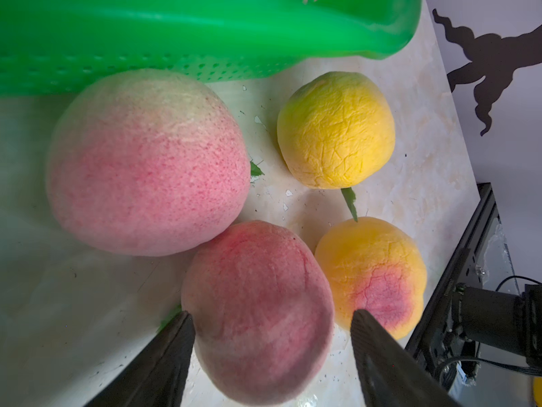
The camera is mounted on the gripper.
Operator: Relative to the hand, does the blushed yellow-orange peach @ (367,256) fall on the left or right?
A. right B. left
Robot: A
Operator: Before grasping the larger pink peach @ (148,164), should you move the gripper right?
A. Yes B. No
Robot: B
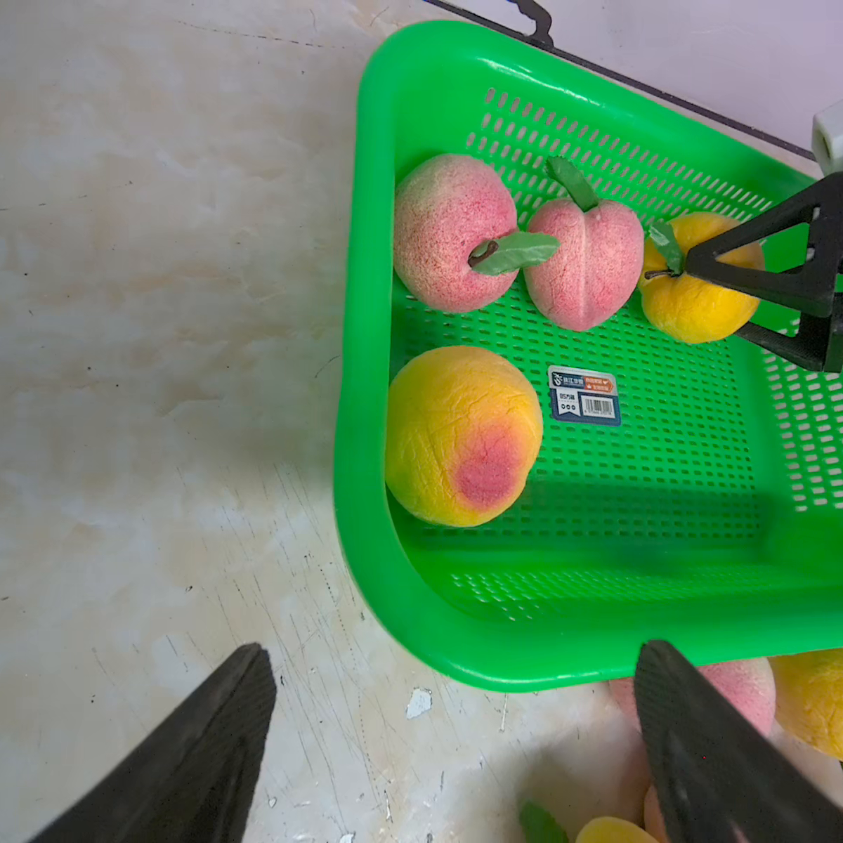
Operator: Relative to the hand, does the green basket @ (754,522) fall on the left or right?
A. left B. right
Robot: B
